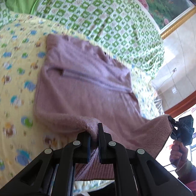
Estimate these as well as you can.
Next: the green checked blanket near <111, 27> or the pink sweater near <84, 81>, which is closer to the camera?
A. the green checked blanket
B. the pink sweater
B

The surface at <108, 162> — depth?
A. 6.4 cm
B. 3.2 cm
A

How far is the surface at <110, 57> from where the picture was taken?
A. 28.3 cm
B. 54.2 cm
B

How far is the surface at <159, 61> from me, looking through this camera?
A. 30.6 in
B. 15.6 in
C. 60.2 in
A

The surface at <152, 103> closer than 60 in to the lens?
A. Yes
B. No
A

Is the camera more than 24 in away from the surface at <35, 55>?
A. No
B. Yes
A

